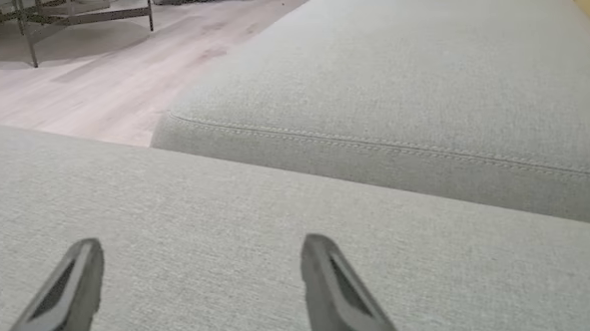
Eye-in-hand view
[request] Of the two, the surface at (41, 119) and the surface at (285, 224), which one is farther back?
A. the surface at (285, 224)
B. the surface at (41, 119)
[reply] B.
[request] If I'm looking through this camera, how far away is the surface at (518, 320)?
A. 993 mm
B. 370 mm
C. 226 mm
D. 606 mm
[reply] C.
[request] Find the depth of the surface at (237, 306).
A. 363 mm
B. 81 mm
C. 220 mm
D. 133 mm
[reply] C.
